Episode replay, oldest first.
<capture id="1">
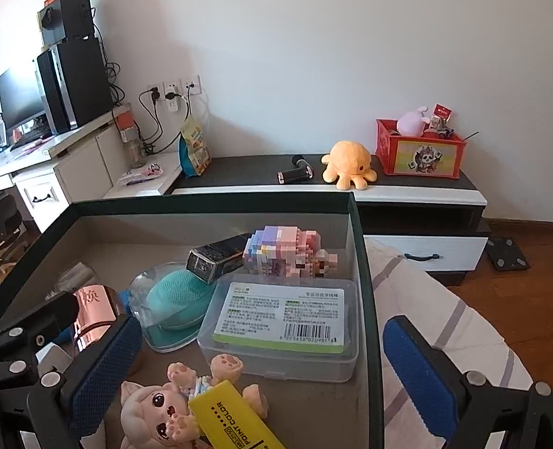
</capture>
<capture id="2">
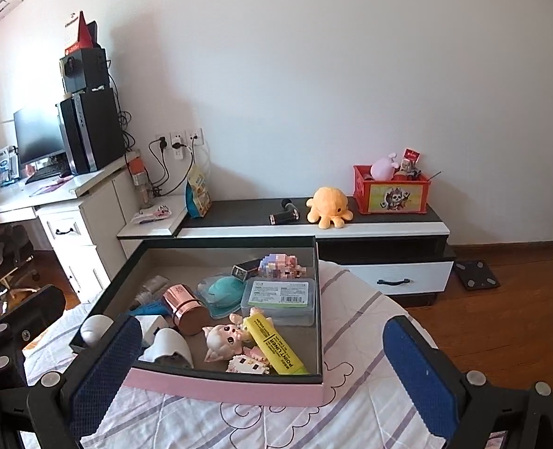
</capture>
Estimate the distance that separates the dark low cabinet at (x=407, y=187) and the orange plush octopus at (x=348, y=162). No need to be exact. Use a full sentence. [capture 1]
The distance separating the dark low cabinet at (x=407, y=187) and the orange plush octopus at (x=348, y=162) is roughly 23 centimeters.

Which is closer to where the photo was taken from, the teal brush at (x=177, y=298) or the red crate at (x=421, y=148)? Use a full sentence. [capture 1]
In the depth comparison of the teal brush at (x=177, y=298) and the red crate at (x=421, y=148), the closer one is the teal brush.

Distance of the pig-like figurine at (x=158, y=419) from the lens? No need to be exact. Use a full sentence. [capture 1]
Seen from the camera, the pig-like figurine at (x=158, y=419) lies at a depth of 10 centimeters.

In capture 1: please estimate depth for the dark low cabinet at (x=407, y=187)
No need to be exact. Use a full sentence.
In camera coordinates, the dark low cabinet at (x=407, y=187) has a depth of 94 centimeters.

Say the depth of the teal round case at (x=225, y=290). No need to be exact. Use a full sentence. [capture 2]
The range from the camera to the teal round case at (x=225, y=290) is 36 centimeters.

